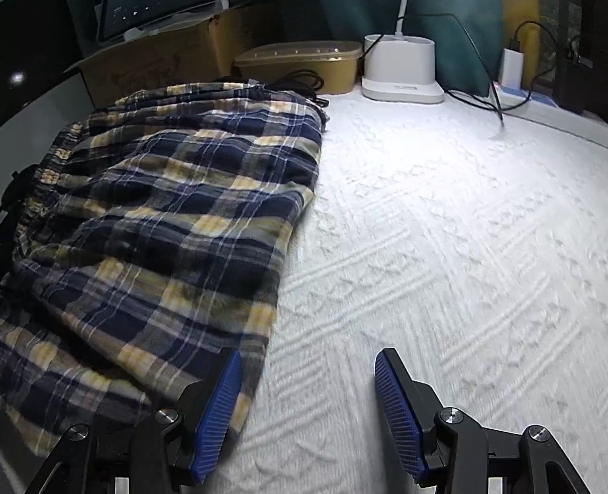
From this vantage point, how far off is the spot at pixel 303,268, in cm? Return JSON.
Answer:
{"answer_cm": 15.9}
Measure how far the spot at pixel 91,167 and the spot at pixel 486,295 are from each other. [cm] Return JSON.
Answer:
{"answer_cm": 27.9}
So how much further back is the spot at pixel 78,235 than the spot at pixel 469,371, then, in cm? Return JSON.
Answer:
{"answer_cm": 5.4}
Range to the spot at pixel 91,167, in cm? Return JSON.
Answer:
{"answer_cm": 20.0}
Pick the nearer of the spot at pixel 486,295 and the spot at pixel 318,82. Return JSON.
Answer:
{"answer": "spot at pixel 486,295"}
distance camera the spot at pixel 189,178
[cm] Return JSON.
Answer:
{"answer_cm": 18.1}
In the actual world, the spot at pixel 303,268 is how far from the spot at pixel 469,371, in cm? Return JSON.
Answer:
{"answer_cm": 9.4}
